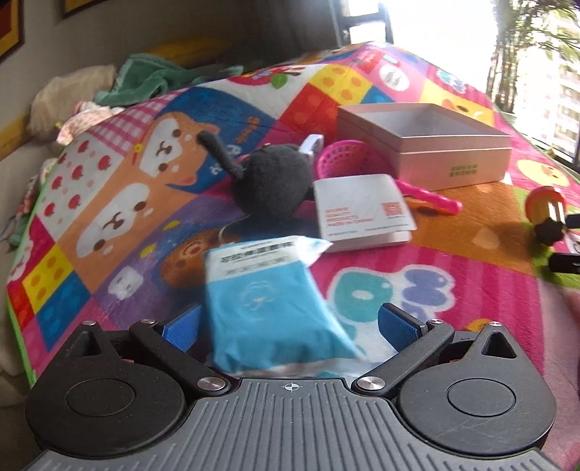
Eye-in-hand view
Say the depth of the point at (473,301). (in mm) 162
Distance from the point at (377,203) to the point at (495,124), in mm? 539
Tell me the distance from the camera to the point at (358,11). (in mm) 2275
How far into the scene is the point at (495,124), counting from the camera, in mm? 470
For the point at (262,357) and the point at (335,17), which is farther from the camera? point at (335,17)
